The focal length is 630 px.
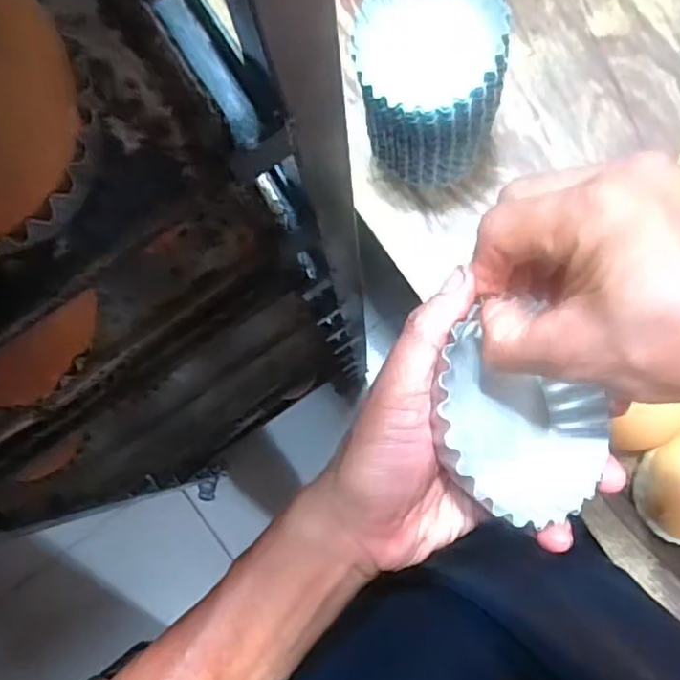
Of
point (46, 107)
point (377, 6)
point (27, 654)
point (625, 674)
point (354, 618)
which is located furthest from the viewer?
point (27, 654)

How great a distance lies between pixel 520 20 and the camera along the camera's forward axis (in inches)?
24.19

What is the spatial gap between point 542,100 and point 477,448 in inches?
17.00

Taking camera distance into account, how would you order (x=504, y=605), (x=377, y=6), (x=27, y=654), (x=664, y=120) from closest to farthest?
(x=504, y=605)
(x=377, y=6)
(x=664, y=120)
(x=27, y=654)

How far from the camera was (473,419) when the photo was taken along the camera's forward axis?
11.34 inches

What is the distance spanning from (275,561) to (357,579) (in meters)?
0.041

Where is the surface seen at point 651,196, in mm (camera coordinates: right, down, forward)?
(106, -46, 221)

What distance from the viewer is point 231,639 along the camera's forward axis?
0.915 ft

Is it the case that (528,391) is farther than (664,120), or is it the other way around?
(664,120)

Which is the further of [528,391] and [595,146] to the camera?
[595,146]

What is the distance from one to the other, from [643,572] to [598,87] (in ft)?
1.429

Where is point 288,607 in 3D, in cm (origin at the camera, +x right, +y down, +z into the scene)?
(-2.4, 12.7, 27.9)

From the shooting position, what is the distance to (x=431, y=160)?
20.44 inches

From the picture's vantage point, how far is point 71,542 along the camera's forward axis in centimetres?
140.7

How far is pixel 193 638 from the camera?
0.936 feet

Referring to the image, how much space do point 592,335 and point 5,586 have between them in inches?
66.47

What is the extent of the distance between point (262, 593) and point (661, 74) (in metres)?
0.562

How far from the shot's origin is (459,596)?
0.343 m

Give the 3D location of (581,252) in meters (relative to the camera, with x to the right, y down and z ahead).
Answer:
(0.084, -0.028, 0.224)

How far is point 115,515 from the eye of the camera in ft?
4.792

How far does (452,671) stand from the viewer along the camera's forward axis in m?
0.278

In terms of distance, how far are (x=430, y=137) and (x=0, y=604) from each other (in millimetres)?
1574

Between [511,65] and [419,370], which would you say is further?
[511,65]
